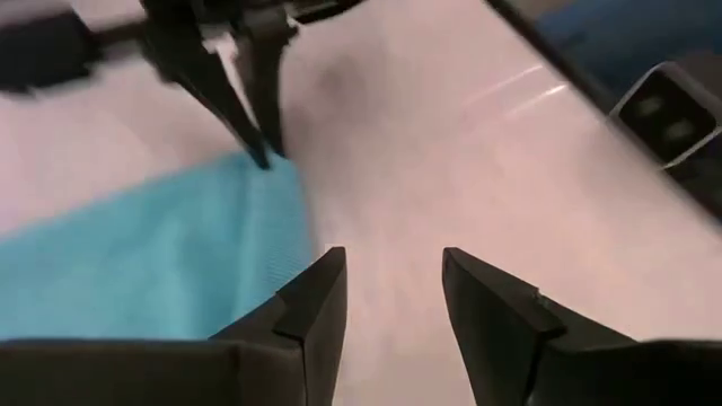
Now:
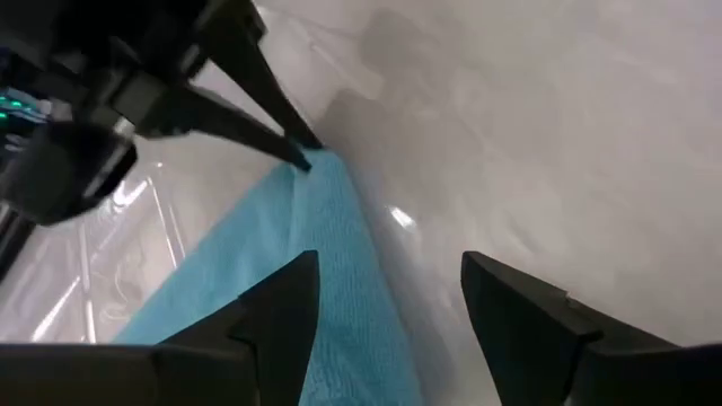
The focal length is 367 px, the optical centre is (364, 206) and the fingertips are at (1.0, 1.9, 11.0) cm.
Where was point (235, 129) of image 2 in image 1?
[225, 103]
